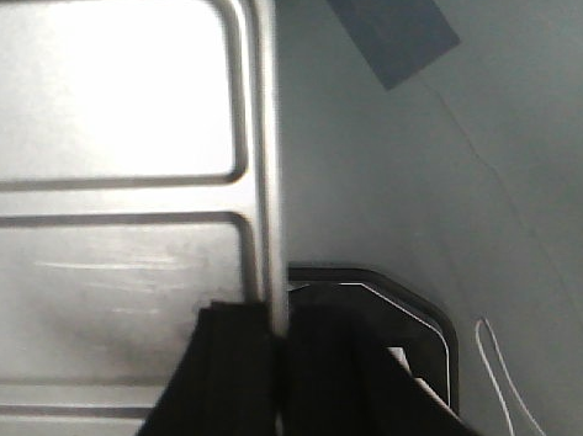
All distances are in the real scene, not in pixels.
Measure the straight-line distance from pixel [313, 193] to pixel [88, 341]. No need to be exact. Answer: 874 millimetres
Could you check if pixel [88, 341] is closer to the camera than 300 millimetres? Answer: Yes
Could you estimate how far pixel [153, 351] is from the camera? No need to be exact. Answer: 129 millimetres
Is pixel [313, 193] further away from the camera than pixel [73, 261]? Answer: Yes
